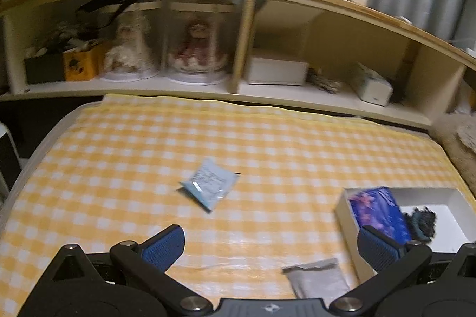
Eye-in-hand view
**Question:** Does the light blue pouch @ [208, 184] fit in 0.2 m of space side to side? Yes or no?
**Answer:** Yes

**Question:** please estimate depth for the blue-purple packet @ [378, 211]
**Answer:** 0.376 m

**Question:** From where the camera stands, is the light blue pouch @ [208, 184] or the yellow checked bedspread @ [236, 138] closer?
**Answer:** The light blue pouch

